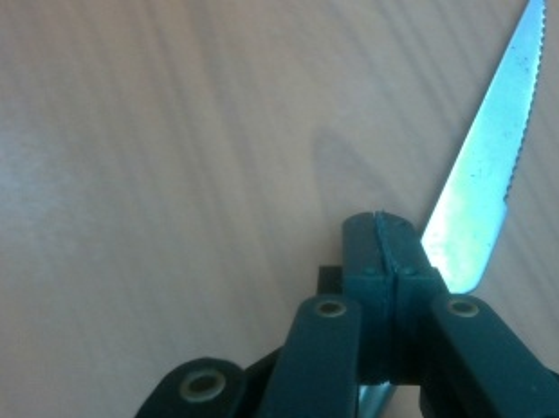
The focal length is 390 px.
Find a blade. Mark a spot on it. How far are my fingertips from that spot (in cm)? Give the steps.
Where the fingertips would meet: at (369, 246), depth ≈ 11.2 cm
Blade: at (464, 224), depth ≈ 11.5 cm
Forward = object depth - fingertip depth = 11.5 - 11.2 = 0.3 cm
Right of the fingertips ≈ 2.8 cm
Down from the fingertips ≈ -0.6 cm
Total distance = √(forward² + right² + down²) = √(0.3² + 2.8² + (-0.6)²) = 2.9 cm
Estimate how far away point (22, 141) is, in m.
0.11
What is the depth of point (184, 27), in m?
0.12
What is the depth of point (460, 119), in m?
0.12
